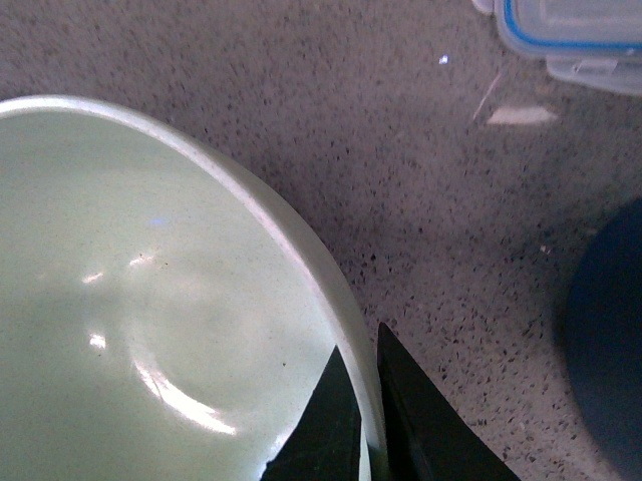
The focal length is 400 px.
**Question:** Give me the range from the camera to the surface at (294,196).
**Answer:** About 19.9 cm from the camera.

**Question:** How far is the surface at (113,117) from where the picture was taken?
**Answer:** 7.1 cm from the camera.

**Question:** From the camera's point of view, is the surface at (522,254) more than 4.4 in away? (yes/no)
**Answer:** Yes

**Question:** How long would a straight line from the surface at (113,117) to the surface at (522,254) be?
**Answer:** That's roughly 17.7 cm.

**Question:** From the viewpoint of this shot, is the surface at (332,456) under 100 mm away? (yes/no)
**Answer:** Yes

